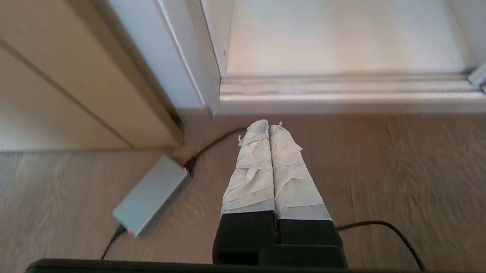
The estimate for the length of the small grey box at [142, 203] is 8.3 inches.
